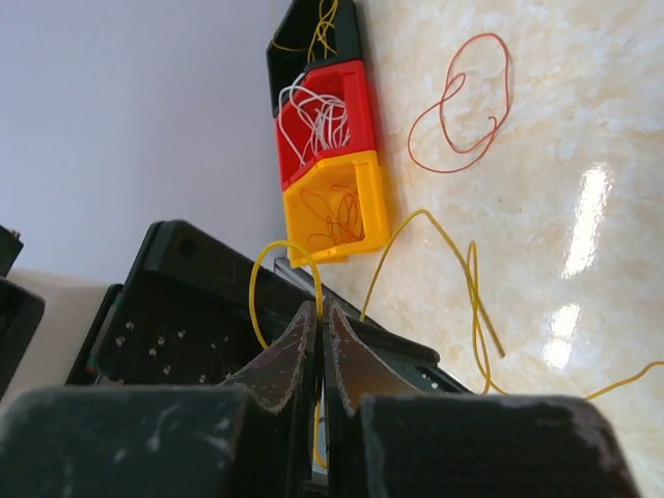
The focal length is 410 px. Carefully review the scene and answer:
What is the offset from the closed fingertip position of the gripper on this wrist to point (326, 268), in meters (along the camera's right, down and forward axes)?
(-0.006, 0.006, 0.537)

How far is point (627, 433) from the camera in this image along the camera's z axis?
29.0 cm

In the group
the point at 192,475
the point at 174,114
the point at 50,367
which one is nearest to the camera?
the point at 192,475

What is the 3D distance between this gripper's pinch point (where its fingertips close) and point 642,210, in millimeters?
254

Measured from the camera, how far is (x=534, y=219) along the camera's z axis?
1.133 ft

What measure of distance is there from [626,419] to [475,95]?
0.986 feet

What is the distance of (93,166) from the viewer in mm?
678

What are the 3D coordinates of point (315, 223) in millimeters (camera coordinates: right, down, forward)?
(-25, -44, 628)

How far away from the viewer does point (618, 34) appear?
28.1 centimetres

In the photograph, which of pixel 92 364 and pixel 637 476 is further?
pixel 637 476

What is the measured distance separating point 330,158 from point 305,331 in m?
0.424

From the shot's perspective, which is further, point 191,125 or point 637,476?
point 191,125

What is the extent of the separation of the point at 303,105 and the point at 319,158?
12.0 centimetres

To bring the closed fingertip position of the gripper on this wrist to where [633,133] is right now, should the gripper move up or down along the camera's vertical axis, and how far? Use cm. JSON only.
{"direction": "up", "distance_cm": 10.2}

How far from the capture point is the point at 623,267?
28.7 cm

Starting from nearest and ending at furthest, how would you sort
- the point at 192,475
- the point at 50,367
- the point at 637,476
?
the point at 192,475
the point at 50,367
the point at 637,476

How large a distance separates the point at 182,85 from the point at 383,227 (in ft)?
1.550

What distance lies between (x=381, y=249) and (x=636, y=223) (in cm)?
30.3

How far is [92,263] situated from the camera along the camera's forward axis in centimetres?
71.7

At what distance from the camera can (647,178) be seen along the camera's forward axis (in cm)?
27.1

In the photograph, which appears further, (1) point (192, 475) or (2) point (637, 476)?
(2) point (637, 476)

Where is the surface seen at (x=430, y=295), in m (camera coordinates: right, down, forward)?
(0.113, 0.049, 0.467)

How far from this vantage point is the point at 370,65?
542 millimetres

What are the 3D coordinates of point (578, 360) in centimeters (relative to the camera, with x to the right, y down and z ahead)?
(19.5, 8.6, 31.9)

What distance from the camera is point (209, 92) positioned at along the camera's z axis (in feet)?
2.402

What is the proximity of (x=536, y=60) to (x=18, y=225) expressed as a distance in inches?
29.83

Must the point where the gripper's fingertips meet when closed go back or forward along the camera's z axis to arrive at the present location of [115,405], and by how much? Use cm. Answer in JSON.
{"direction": "back", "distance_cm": 11.6}
